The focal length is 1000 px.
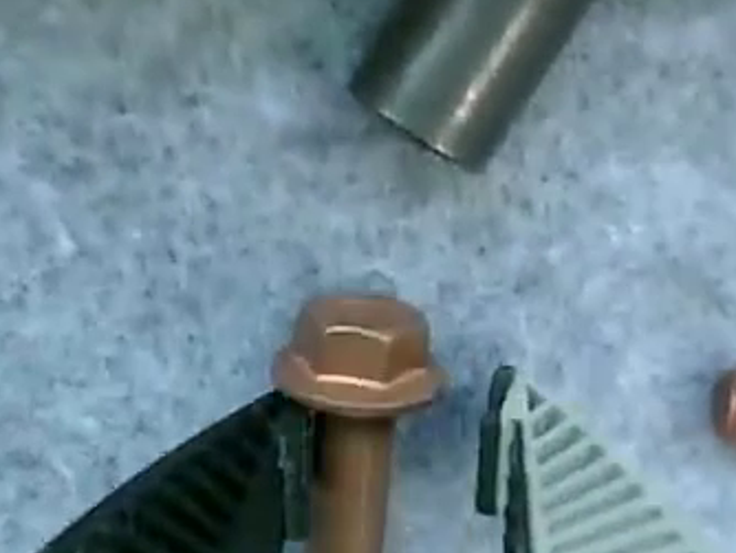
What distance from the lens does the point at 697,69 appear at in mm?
115

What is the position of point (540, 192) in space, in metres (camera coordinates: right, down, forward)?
(0.021, -0.010, 0.119)

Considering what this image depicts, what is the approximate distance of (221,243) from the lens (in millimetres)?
120

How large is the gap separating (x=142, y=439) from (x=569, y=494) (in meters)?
0.055

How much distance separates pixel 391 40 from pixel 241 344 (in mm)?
42

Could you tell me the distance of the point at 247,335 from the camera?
12.3cm

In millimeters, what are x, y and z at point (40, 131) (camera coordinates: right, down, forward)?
(-38, -17, 115)

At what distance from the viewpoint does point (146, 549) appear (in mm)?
97

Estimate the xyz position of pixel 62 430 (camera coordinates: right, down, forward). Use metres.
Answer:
(-0.038, 0.019, 0.126)

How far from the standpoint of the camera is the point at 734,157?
118 mm

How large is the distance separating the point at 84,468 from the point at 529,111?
0.233 ft

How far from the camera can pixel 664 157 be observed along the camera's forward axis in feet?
0.386

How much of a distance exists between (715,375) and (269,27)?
0.226ft

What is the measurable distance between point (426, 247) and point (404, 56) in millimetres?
27

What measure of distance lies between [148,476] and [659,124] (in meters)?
0.070

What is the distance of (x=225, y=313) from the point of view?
122 millimetres

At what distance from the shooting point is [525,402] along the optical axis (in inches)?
4.54

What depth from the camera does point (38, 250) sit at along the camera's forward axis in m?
0.119
